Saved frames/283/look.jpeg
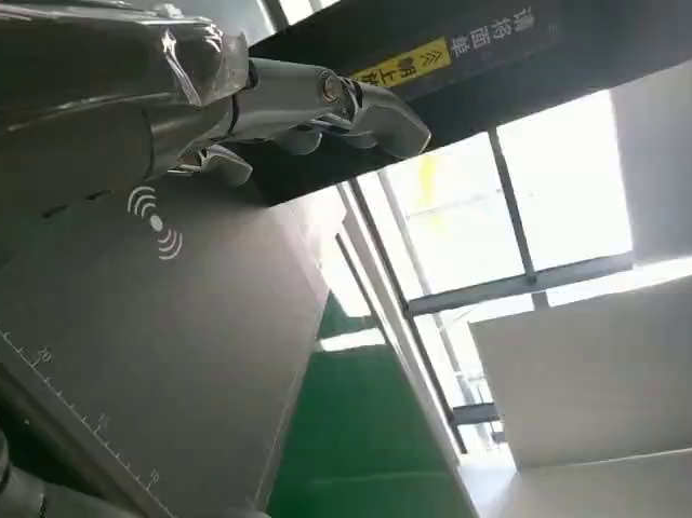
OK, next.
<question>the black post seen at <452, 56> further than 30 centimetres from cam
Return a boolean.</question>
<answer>True</answer>
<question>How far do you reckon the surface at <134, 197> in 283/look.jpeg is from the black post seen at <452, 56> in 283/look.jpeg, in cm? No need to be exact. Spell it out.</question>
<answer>Thirty centimetres.</answer>
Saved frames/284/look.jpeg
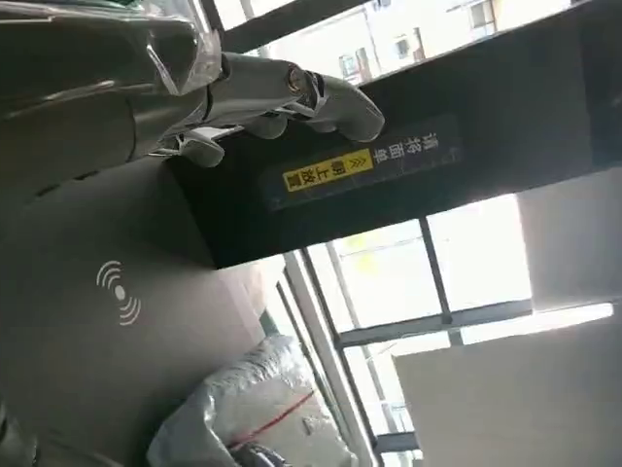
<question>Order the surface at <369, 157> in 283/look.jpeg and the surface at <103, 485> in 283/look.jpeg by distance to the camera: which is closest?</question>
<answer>The surface at <103, 485> in 283/look.jpeg.</answer>
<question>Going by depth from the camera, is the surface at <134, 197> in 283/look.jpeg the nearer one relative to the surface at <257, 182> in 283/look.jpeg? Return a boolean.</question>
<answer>True</answer>
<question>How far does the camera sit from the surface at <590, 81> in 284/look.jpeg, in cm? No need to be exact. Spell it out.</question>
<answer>Forty-two centimetres.</answer>
